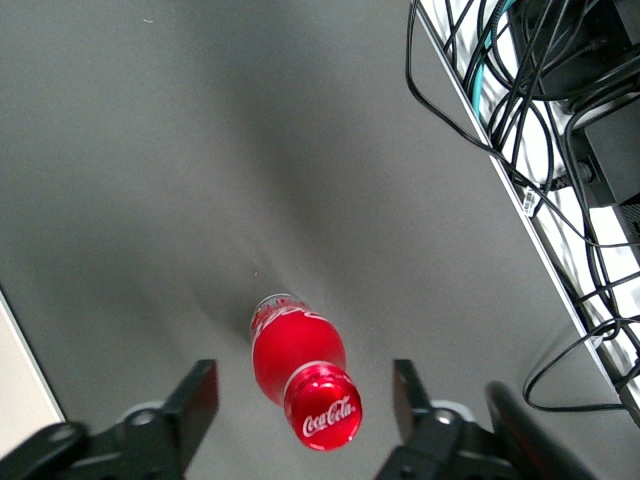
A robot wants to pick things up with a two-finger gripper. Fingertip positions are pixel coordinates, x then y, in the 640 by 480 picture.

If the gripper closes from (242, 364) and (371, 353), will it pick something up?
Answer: Yes

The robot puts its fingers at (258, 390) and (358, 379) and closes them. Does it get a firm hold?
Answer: Yes

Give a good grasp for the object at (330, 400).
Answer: [[260, 421], [357, 353]]

